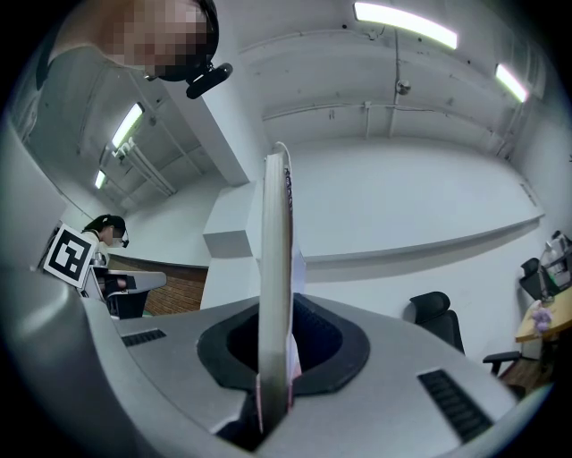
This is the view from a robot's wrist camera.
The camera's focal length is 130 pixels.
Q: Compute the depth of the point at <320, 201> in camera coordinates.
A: 109.0 cm
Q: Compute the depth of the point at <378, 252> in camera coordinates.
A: 78.8 cm
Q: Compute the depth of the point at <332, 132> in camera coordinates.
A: 157.0 cm
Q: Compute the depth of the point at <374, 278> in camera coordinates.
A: 81.1 cm
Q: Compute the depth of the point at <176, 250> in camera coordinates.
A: 130.1 cm
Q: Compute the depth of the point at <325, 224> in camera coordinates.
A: 96.6 cm
